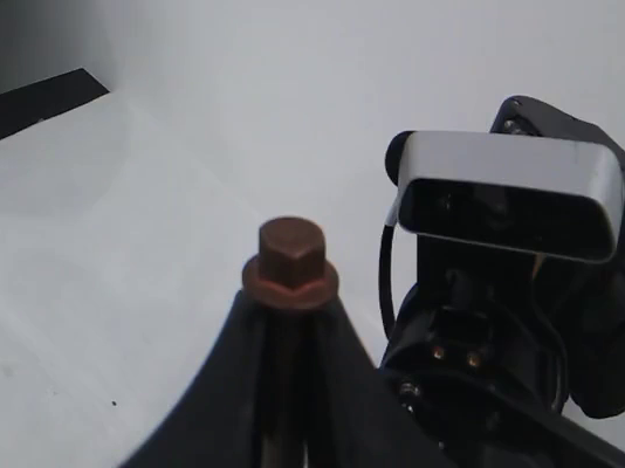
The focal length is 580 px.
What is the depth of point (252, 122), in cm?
62.2
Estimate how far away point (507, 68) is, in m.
0.498
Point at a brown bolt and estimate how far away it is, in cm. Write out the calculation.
Location: (290, 257)
Edges: (290, 218), (290, 308)
Size in the image = 308 - 218 = 90 px
Real size ≈ 1.6 cm
Depth = focal length * real size / size in the image = 580 * 1.6 / 90 = 10.3 cm
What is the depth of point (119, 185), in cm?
63.7
